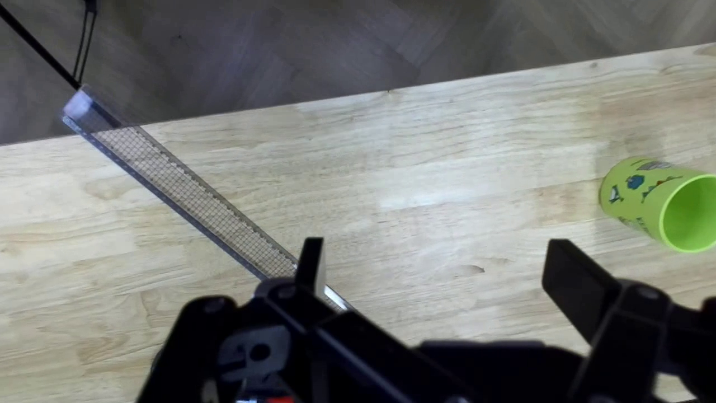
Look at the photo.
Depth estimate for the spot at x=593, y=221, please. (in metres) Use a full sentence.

From the viewpoint of this photo, the spot at x=593, y=221 is 0.517 m away.

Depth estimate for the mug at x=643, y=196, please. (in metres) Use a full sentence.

From the viewpoint of this photo, the mug at x=643, y=196 is 0.435 m away.

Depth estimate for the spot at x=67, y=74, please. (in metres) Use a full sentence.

From the viewpoint of this photo, the spot at x=67, y=74 is 0.896 m away.

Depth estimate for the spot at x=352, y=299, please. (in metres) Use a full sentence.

From the viewpoint of this photo, the spot at x=352, y=299 is 0.520 m away.

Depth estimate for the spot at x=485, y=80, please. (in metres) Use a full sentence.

From the viewpoint of this photo, the spot at x=485, y=80 is 0.452 m away.

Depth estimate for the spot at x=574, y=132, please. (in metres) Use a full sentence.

From the viewpoint of this photo, the spot at x=574, y=132 is 0.479 m away.

